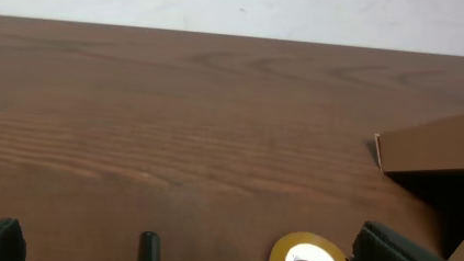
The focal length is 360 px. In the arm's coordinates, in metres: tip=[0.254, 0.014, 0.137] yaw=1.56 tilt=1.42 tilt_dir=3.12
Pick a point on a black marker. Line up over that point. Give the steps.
Black marker: pixel (150, 244)
Spot straight below the gripper: below the image
Error right in the image ≈ -0.016 m
Error up in the image ≈ 0.097 m
Image right, in the arm's axes = (cos(yaw), sin(yaw)) = (cos(1.56), sin(1.56)) = (0.011, 1.000)
Image up, in the arm's axes = (-sin(yaw), cos(yaw)) = (-1.000, 0.011)
Move = error right · image right + error up · image up = -0.016 · (0.011, 1.000) + 0.097 · (-1.000, 0.011) = (-0.097, -0.015) m
New position = tip + move = (0.254, 0.014) + (-0.097, -0.015) = (0.157, -0.001) m
Length of the move = √((-0.097)² + (-0.015)²) = 0.098 m
Lined up before the move (within 0.02 m)? 0.098 ≥ 0.02, so no
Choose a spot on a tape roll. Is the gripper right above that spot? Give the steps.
Tape roll: pixel (301, 246)
Spot straight below the gripper: below the image
Error right in the image ≈ 0.090 m
Error up in the image ≈ 0.094 m
Image right, in the arm's axes = (cos(yaw), sin(yaw)) = (cos(1.56), sin(1.56)) = (0.011, 1.000)
Image up, in the arm's axes = (-sin(yaw), cos(yaw)) = (-1.000, 0.011)
Move = error right · image right + error up · image up = 0.090 · (0.011, 1.000) + 0.094 · (-1.000, 0.011) = (-0.093, 0.091) m
New position = tip + move = (0.254, 0.014) + (-0.093, 0.091) = (0.161, 0.105) m
Length of the move = √((-0.093)² + 0.091²) = 0.130 m
Lined up (within 0.02 m)? 0.130 ≥ 0.02, so no
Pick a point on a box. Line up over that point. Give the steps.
Box: pixel (462, 163)
Spot straight below the gripper: below the image
Error right in the image ≈ 0.200 m
Error up in the image ≈ 0.124 m
Image right, in the arm's axes = (cos(yaw), sin(yaw)) = (cos(1.56), sin(1.56)) = (0.011, 1.000)
Image up, in the arm's axes = (-sin(yaw), cos(yaw)) = (-1.000, 0.011)
Move = error right · image right + error up · image up = 0.200 · (0.011, 1.000) + 0.124 · (-1.000, 0.011) = (-0.122, 0.201) m
New position = tip + move = (0.254, 0.014) + (-0.122, 0.201) = (0.132, 0.215) m
Length of the move = √((-0.122)² + 0.201²) = 0.235 m
Lined up before the move (within 0.02 m)? 0.235 ≥ 0.02, so no
